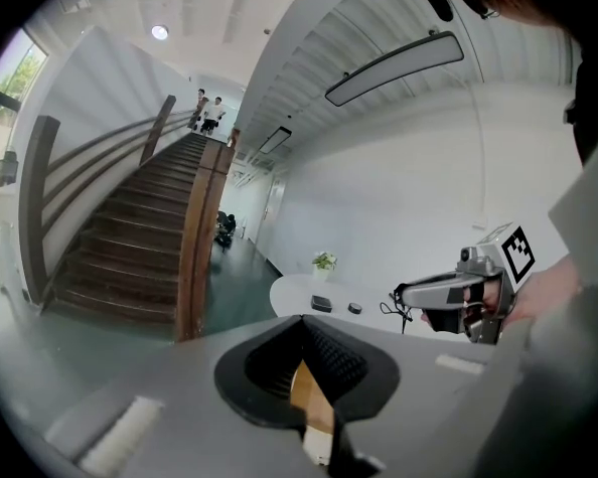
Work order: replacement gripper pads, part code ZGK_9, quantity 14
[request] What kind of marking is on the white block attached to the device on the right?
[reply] A black-and-white square marker pattern
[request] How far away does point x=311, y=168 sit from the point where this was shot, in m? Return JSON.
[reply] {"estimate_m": 2.36}
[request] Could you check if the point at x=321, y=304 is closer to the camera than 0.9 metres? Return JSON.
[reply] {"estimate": true}
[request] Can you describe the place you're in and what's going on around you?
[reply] I'm in a bright indoor space with white walls, a ribbed white ceiling and a dark wooden staircase on the left, with people near the top of the stairs. A white table with a potted plant and a couple of small dark objects stands ahead. On the right, someone's hand is holding a grey device with a black-and-white marker on it, and black gripper jaws are in the foreground.
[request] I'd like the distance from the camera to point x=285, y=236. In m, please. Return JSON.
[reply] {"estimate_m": 2.69}
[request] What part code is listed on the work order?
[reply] ZGK_9
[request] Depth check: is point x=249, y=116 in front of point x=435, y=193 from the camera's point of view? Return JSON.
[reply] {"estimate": false}
